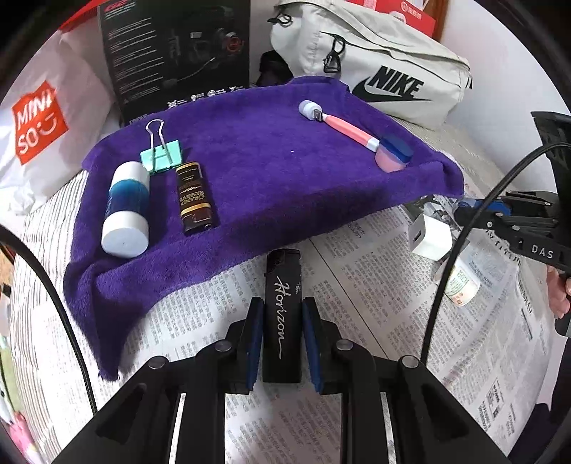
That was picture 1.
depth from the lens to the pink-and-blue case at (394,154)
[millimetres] 173 mm
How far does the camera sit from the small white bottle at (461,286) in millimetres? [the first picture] 116 mm
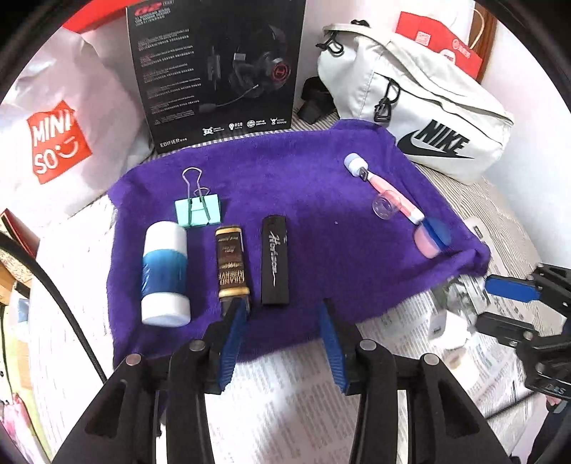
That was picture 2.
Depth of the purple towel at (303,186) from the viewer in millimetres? 230 mm
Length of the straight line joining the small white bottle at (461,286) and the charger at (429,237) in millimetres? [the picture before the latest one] 44 mm
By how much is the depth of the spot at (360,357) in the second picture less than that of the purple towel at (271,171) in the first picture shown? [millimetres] 113 mm
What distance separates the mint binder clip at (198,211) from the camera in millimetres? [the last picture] 189 mm
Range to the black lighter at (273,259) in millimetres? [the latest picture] 169 mm
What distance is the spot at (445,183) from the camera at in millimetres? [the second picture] 279 mm
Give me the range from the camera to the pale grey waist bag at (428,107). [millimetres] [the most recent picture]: 206 mm
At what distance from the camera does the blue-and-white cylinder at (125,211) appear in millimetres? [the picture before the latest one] 117 mm
